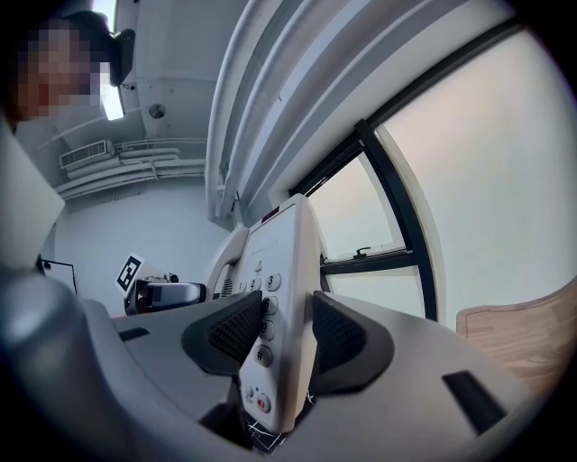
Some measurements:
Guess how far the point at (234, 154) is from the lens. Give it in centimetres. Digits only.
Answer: 95.5
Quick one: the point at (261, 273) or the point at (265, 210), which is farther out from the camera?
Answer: point at (265, 210)
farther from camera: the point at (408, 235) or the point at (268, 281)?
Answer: point at (408, 235)
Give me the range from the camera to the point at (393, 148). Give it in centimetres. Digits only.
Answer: 64.7
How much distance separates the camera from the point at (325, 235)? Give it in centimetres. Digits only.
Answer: 126.9
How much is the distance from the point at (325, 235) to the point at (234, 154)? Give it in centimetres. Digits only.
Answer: 105.8
